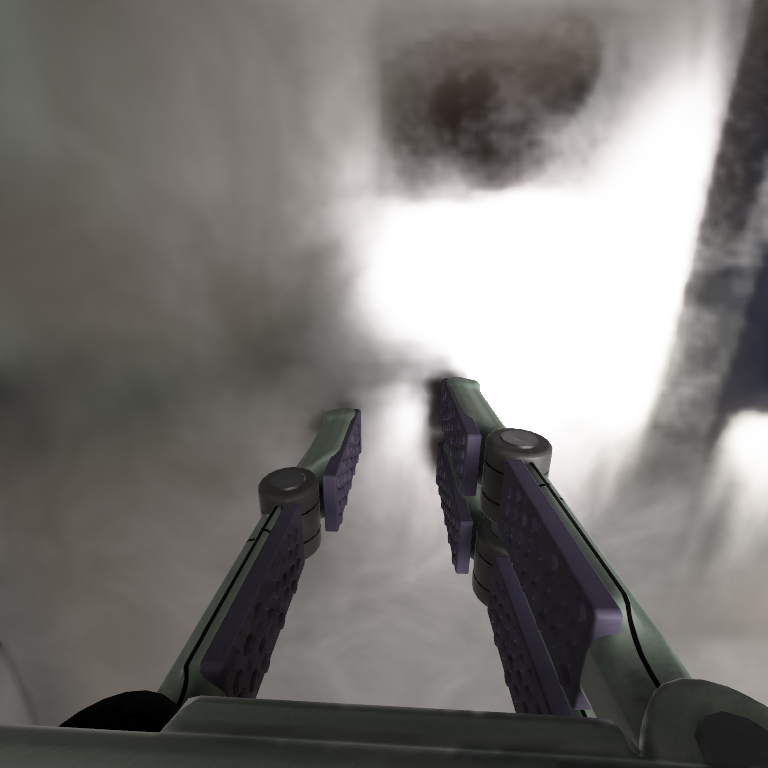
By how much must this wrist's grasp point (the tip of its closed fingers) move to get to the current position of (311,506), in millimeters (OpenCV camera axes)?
(-23, 6, -36)

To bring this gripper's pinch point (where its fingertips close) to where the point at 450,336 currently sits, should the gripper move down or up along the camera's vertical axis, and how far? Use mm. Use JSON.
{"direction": "up", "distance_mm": 41}

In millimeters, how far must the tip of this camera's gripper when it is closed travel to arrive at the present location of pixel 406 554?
65

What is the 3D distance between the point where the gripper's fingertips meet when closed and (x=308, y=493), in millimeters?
44

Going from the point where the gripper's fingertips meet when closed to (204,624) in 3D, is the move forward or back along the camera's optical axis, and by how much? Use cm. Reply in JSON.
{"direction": "back", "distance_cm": 6.6}

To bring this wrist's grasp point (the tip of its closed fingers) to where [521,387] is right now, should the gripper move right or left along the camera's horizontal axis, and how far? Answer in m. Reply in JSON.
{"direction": "right", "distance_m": 0.047}

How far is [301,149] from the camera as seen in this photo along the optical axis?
0.116 meters

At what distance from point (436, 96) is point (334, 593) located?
197mm

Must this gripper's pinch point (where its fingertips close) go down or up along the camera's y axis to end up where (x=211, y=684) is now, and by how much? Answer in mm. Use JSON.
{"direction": "down", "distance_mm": 19}

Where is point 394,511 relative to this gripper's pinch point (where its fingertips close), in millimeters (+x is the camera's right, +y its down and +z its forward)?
(-1, 30, 31)

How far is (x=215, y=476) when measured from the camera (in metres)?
0.153

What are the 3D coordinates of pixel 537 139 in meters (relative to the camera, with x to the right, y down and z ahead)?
(0.047, -0.076, 0.115)

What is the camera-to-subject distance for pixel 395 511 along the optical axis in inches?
6.25

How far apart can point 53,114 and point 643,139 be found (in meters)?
0.180

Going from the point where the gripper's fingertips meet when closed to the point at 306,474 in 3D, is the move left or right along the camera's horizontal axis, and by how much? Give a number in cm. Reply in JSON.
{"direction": "left", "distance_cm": 2.5}

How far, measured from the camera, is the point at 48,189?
120mm

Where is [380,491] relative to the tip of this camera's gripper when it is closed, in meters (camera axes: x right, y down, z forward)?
(-0.007, 0.021, 0.028)

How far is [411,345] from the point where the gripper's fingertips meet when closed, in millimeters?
39

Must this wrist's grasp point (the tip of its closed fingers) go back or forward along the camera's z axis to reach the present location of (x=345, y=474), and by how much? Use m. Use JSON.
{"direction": "back", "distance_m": 0.018}

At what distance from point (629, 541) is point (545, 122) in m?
0.168
